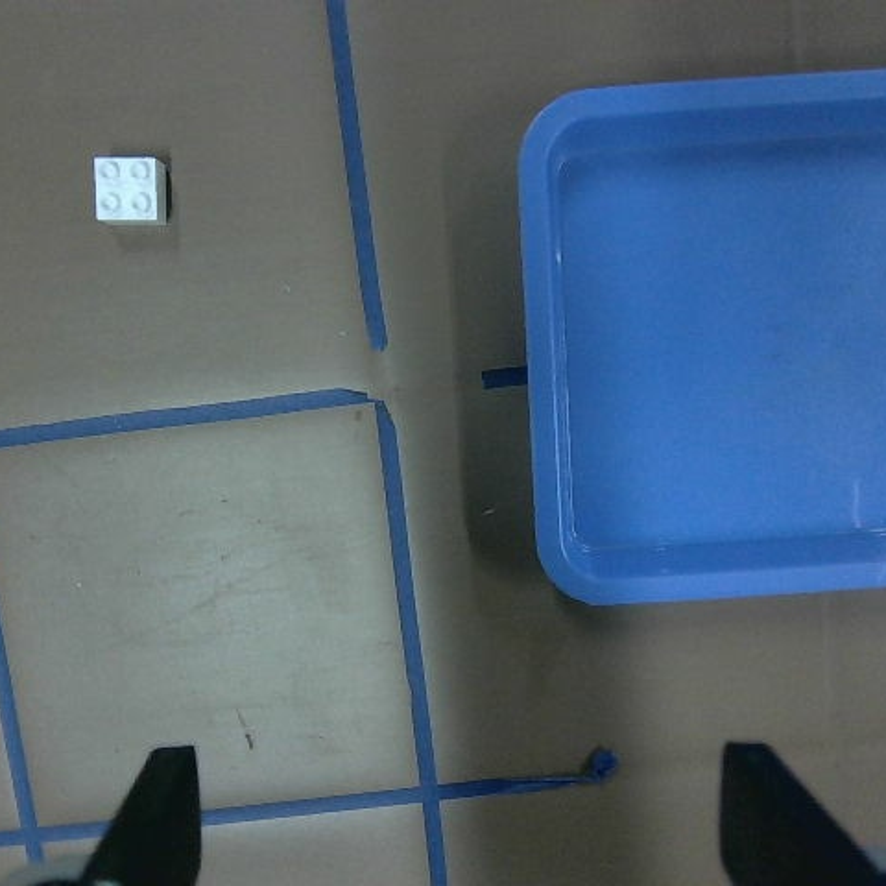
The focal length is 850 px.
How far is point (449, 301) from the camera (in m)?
0.471
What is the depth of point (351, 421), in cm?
48.0
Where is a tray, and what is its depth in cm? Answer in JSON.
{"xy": [761, 351], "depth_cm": 47.0}
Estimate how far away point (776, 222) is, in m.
0.461
